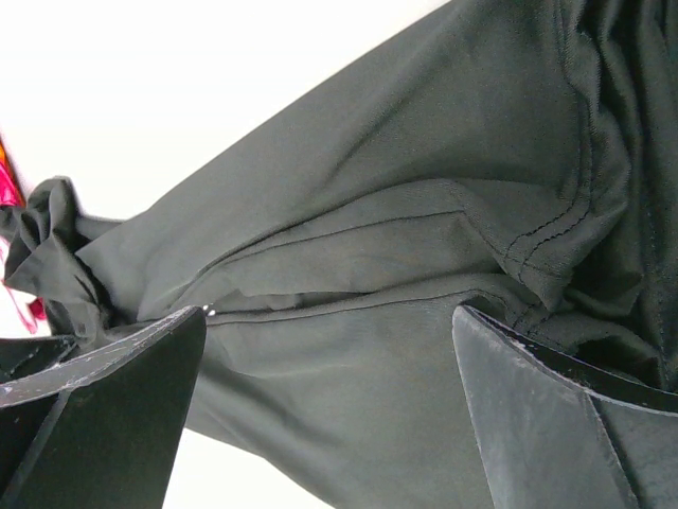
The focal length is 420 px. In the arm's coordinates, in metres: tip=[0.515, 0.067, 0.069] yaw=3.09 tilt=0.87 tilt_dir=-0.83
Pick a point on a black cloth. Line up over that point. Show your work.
Black cloth: pixel (485, 163)
Where the gripper would land: (396, 280)
Offset right in the picture: about 0.035 m
Offset up in the picture: about 0.053 m
Picture right, in the arm's axes = (cos(yaw), sin(yaw)) = (cos(3.09), sin(3.09)) = (-0.999, 0.052)
Picture up, in the arm's axes = (-sin(yaw), cos(yaw)) = (-0.052, -0.999)
Move = offset right * picture right + offset up * picture up = 0.035 * (-0.999, 0.052) + 0.053 * (-0.052, -0.999) = (-0.038, -0.051) m
Goal = tip + move = (0.515, 0.067) + (-0.038, -0.051) = (0.477, 0.016) m
Length of the move = sqrt((-0.038)^2 + (-0.051)^2) = 0.064 m
Lined up already (within 0.02 m)? 0.064 >= 0.02, so no
